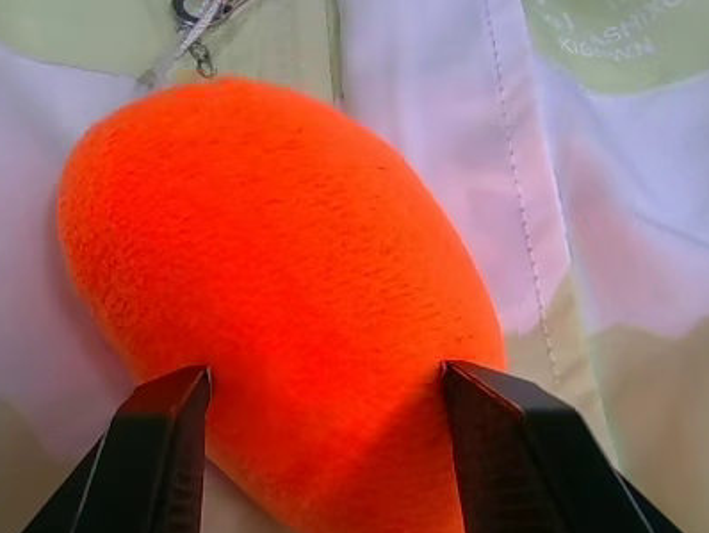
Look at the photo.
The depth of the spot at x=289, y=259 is 10.1 centimeters.
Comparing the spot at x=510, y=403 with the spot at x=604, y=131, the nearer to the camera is the spot at x=510, y=403.
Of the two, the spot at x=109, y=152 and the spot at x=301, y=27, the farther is the spot at x=301, y=27.
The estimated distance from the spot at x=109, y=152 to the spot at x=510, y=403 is 6.8 centimeters.
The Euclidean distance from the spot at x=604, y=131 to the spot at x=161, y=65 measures 10.6 centimeters.
